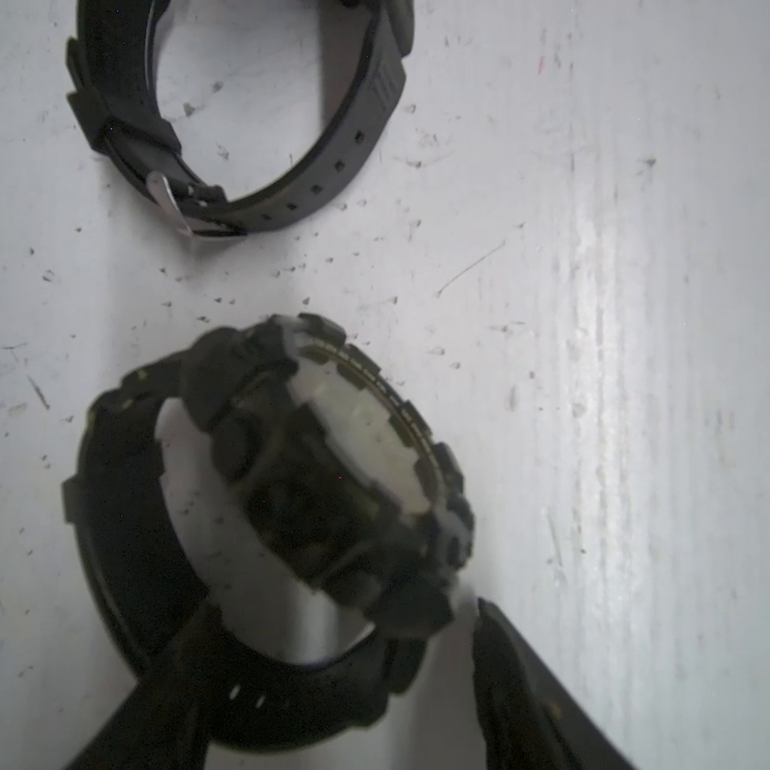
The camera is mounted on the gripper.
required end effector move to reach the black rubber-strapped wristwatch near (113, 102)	Left 6 cm, up 10 cm, forward 6 cm
